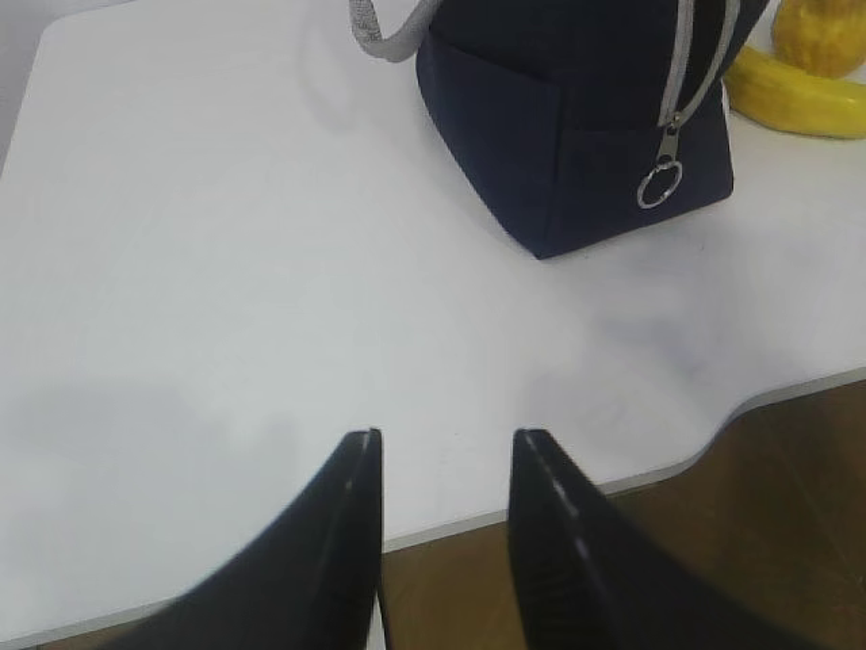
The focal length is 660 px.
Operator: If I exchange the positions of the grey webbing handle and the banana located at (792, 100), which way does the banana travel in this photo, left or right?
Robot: left
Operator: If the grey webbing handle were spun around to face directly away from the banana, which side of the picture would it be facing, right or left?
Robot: left
